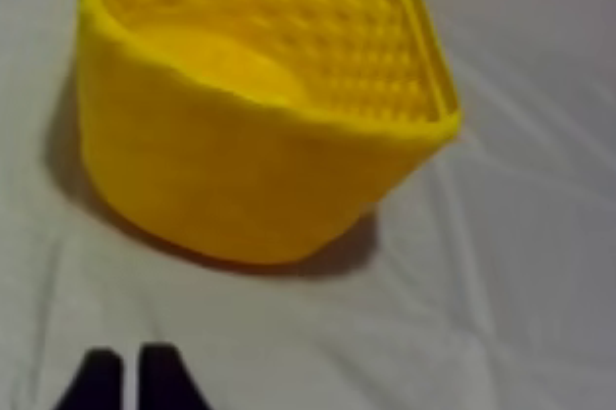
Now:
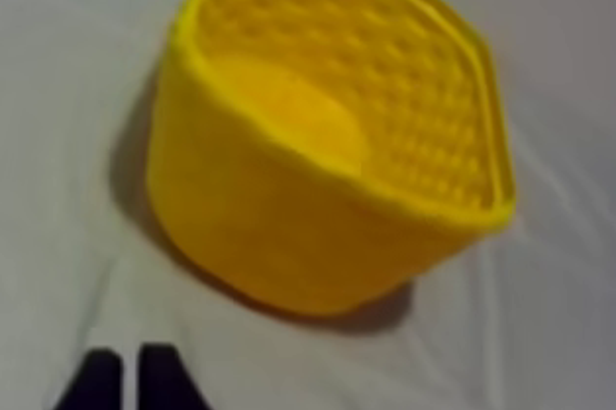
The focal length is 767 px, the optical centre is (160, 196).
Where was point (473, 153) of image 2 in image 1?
[412, 76]
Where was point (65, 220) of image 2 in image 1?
[7, 211]
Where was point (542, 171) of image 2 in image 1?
[490, 94]
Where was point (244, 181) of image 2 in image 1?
[176, 133]
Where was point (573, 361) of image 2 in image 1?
[556, 274]
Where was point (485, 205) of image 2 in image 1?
[431, 119]
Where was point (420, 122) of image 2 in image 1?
[355, 59]
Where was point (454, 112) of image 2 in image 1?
[386, 42]
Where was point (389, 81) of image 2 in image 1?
[317, 25]
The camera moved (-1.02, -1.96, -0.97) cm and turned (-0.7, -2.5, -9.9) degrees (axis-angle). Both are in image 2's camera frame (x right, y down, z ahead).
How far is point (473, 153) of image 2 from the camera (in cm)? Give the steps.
Same point in image 1: (412, 76)
Lens distortion: too large to triangulate
Depth by eye ≈ 38.4 cm
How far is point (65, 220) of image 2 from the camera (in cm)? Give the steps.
Same point in image 1: (7, 211)
Lens distortion: small
With the camera's turn undone = (7, 211) rotated by (0.7, 2.5, 9.9) degrees = (42, 178)
Disparity in y = 178 − 220 = -42 px
Pixels from centre = 178 − 196 = -18 px
Depth = (focal length × move down − pixels from centre × move ahead) / disparity = (767 × (-1.96) − (-18) × (-0.97)) / (-42) = (-1503.32 − 17.46) / (-42) = -1520.78 / (-42) = 36.2 cm
